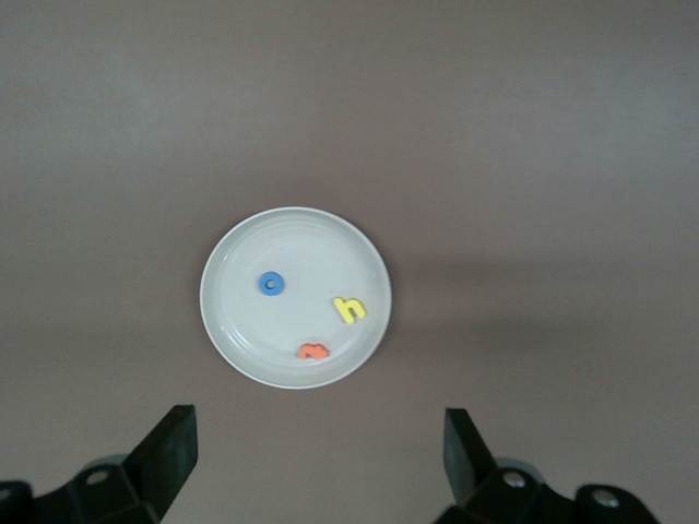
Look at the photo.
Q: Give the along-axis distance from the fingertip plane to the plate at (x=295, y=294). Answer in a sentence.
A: Only counting the approach direction, the plate at (x=295, y=294) is forward of the fingertip plane by 0.300 metres.
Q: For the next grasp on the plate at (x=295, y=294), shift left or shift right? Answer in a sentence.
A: The lateral correction needed for the plate at (x=295, y=294) is to the left.
